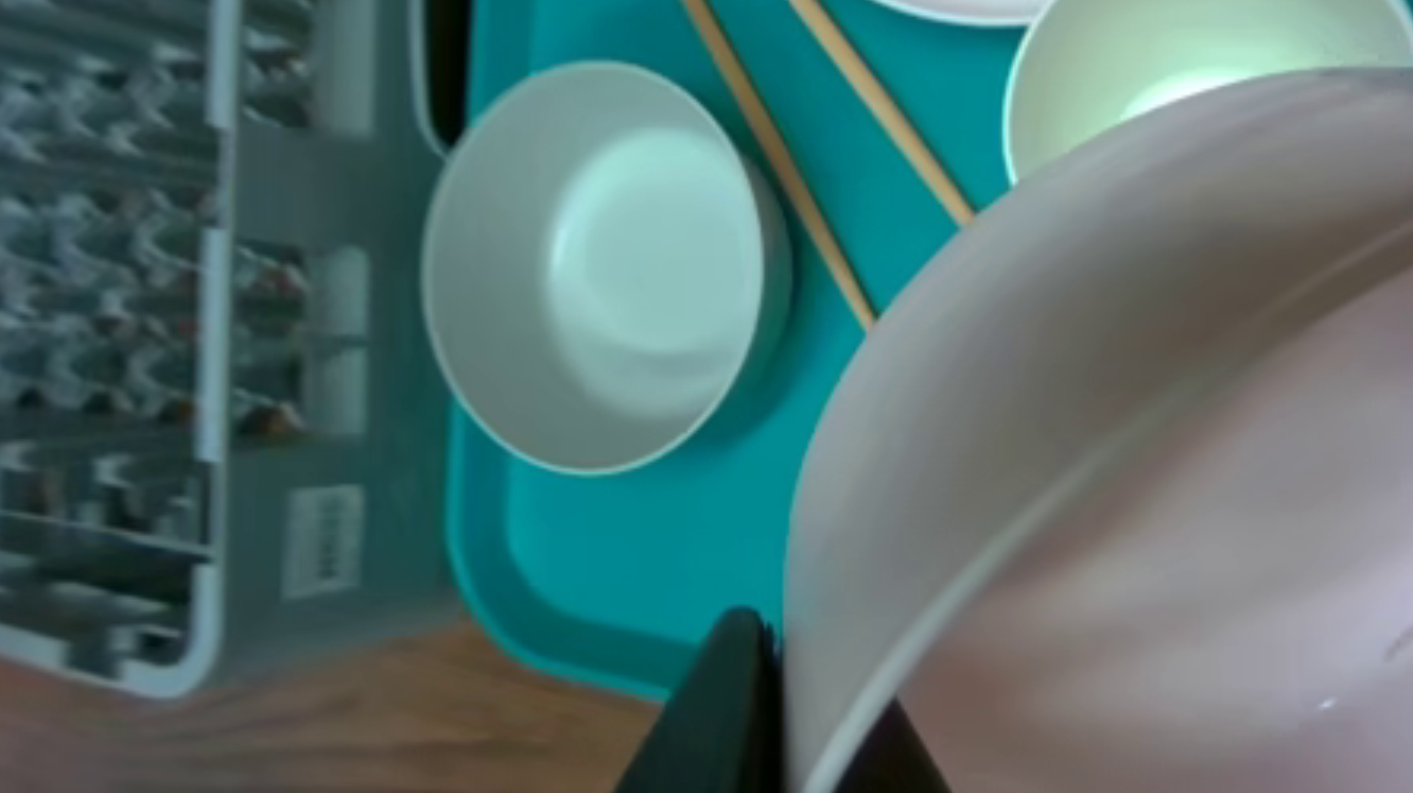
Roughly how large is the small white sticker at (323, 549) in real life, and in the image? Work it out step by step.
Real span ≈ 3.2 cm
Edge pixels: (320, 592), (328, 488)
Span in pixels = √((328 - 320)² + (592 - 488)²) = 104 px
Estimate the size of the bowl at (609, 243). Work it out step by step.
Real span ≈ 11.5 cm
Edge pixels: (462, 400), (725, 137)
Span in pixels = √((725 - 462)² + (400 - 137)²) = 372 px
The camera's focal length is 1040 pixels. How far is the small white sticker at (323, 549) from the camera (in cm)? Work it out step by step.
Depth = focal length · real span / span in pixels = 1040 · 3.2 / 104 = 32.0 cm
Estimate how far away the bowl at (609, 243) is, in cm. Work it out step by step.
Depth = focal length · real span / span in pixels = 1040 · 11.5 / 372 = 32.2 cm
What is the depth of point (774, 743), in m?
0.075
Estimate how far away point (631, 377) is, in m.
0.340
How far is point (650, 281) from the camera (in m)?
0.341
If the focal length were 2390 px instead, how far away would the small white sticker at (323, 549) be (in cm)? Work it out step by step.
Depth = focal length · real span / span in pixels = 2390 · 3.2 / 104 = 73.5 cm
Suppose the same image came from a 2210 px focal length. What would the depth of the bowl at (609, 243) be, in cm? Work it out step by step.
Depth = focal length · real span / span in pixels = 2210 · 11.5 / 372 = 68.3 cm
